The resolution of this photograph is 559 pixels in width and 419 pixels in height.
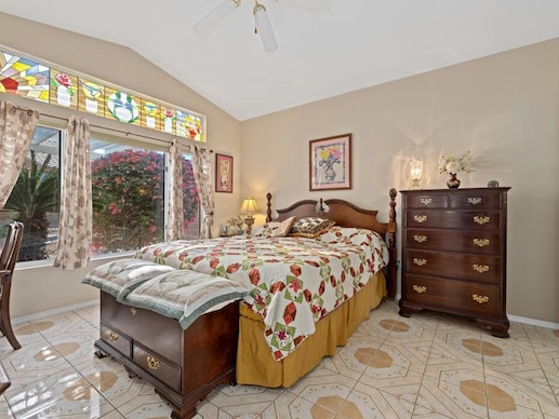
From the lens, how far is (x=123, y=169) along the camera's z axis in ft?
12.4

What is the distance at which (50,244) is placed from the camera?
10.4ft

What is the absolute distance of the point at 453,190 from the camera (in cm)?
271

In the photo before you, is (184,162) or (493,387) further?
(184,162)

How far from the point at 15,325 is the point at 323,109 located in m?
4.44

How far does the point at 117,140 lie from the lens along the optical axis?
3.65 meters

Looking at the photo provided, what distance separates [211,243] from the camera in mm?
3048

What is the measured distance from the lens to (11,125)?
279 centimetres

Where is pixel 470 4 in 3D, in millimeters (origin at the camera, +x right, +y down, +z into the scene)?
(1695, -1814, 2492)

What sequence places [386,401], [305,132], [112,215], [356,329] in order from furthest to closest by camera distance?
1. [305,132]
2. [112,215]
3. [356,329]
4. [386,401]

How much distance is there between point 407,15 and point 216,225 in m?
3.77

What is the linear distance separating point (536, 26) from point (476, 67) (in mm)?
543

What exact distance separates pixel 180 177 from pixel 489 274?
3.90m

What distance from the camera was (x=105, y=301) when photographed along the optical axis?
7.16 feet

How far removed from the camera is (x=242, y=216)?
4.89 meters

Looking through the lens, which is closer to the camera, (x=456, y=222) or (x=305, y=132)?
(x=456, y=222)

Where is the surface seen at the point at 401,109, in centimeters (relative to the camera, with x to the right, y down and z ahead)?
(154, -126, 355)

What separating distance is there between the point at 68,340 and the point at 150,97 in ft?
10.1

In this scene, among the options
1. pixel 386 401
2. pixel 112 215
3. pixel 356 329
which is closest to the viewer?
pixel 386 401

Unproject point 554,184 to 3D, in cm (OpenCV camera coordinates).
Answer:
(267, -25, 271)

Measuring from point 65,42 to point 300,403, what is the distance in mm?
4263

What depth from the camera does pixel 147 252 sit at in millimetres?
2744

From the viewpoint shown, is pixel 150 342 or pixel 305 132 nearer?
pixel 150 342
